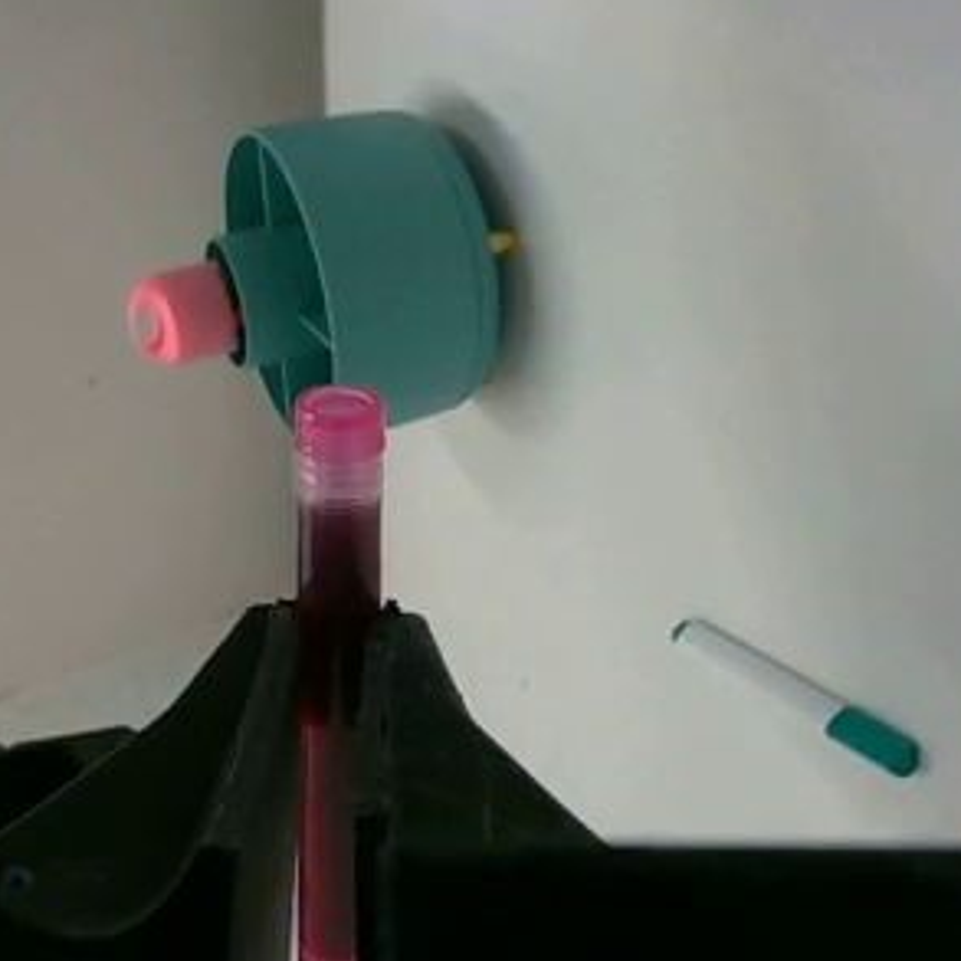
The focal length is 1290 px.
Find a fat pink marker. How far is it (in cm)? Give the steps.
Location: (185, 313)
Endpoints: (133, 327), (235, 303)
Span in the image = √((235 - 133)² + (327 - 303)²) = 105 px
Real span ≈ 4.8 cm
Depth = focal length × real span / span in the image = 1290 × 4.8 / 105 = 59.0 cm
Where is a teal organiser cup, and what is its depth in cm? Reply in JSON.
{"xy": [372, 270], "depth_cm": 53.5}
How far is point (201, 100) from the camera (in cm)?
81.3
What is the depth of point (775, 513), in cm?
44.1
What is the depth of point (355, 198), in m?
0.537
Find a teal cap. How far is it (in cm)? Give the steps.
Location: (874, 742)
Endpoints: (831, 720), (919, 764)
Span in the image = √((919 - 831)² + (764 - 720)²) = 98 px
Real span ≈ 3.2 cm
Depth = focal length × real span / span in the image = 1290 × 3.2 / 98 = 42.1 cm
